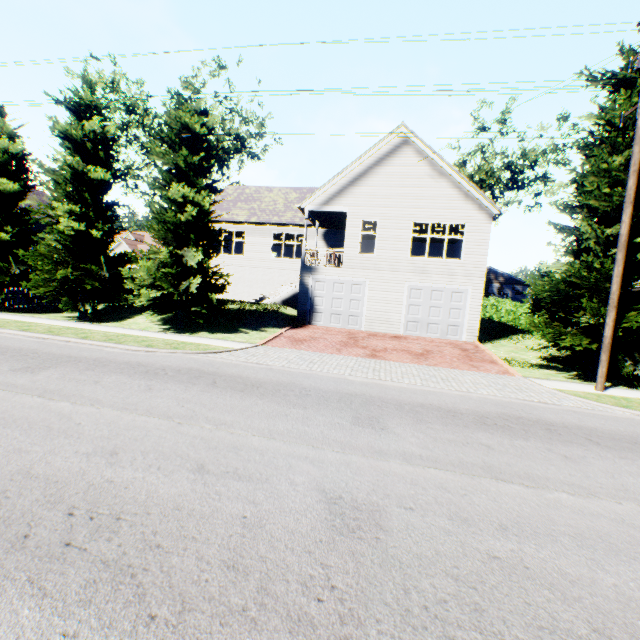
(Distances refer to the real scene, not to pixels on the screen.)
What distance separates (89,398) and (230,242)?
26.3 meters

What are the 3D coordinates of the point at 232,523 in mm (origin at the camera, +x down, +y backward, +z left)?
(2052, -3227, 882)

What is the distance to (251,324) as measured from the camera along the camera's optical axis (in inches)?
667

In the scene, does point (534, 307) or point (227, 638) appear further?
point (534, 307)

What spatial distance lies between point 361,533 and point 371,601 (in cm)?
72

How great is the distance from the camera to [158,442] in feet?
15.4

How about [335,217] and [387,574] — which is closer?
[387,574]

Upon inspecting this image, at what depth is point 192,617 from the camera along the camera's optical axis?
7.52 feet

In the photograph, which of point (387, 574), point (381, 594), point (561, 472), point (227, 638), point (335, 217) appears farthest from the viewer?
point (335, 217)

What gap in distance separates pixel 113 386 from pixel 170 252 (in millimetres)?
8469

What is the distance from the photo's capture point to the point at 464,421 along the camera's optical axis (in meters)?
6.62

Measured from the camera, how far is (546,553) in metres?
3.18

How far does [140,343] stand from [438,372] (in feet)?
34.5

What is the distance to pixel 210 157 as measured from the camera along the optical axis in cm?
1482

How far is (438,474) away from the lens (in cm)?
449

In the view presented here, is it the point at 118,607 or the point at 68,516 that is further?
the point at 68,516

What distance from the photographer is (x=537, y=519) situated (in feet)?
12.1

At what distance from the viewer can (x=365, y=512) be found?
140 inches

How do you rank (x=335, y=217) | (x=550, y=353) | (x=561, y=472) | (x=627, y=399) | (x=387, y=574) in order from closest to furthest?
1. (x=387, y=574)
2. (x=561, y=472)
3. (x=627, y=399)
4. (x=550, y=353)
5. (x=335, y=217)

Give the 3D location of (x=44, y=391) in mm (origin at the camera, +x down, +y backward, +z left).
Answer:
(1404, -6285, 5411)

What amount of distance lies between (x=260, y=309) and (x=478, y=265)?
12.7m

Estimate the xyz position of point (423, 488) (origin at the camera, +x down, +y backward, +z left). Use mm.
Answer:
(2168, -4117, -1332)

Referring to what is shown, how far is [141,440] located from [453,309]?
16.4m
